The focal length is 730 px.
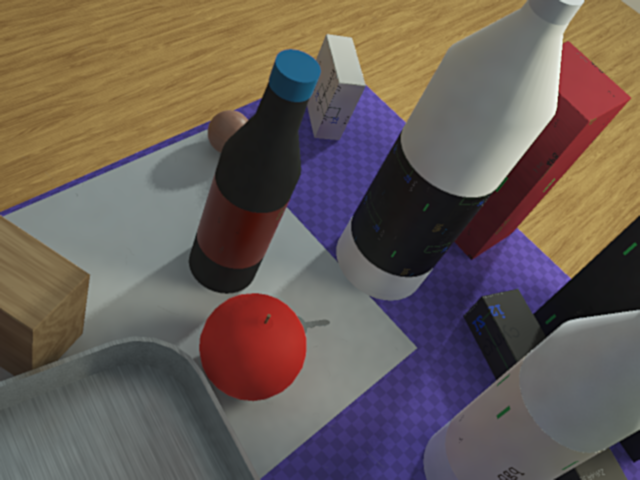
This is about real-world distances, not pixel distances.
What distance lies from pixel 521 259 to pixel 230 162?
0.373m

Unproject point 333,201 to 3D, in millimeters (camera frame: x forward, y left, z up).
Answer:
(722, -13, 38)

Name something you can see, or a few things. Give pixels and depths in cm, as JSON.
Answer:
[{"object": "box", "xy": [335, 88], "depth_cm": 71.3}]

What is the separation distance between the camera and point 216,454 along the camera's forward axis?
536 millimetres

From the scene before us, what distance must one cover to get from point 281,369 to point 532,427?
17.6 centimetres

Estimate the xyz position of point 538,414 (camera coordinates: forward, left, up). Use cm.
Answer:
(45.7, -13.7, -10.9)

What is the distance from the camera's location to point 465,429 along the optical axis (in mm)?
532

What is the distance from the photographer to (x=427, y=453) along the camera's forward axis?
1.925 ft

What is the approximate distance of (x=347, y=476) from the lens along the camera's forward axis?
562 mm

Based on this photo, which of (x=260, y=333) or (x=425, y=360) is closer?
(x=260, y=333)

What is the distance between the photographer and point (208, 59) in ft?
7.227

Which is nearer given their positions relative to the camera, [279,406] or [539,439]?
[539,439]

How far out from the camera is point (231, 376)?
52.3cm

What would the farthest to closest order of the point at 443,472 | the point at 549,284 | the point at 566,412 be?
the point at 549,284 → the point at 443,472 → the point at 566,412

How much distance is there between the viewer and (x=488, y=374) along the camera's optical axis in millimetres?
659

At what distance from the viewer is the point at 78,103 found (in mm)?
1945

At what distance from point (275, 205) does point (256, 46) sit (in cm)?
187.6

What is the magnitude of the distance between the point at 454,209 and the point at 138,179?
0.287m
